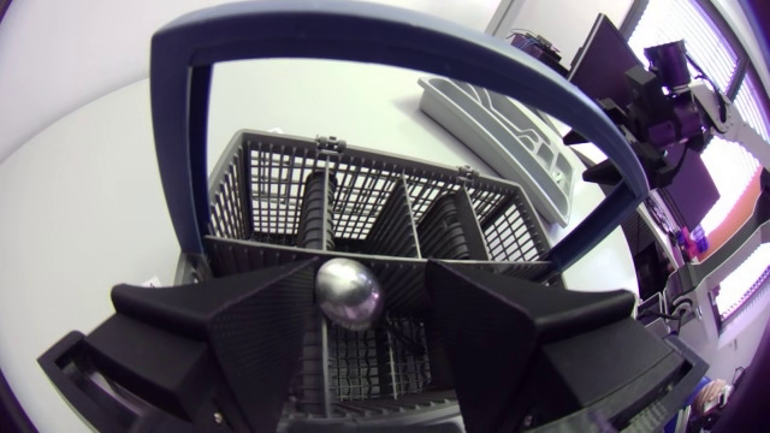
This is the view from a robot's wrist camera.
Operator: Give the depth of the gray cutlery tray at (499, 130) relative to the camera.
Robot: 18.2 inches.
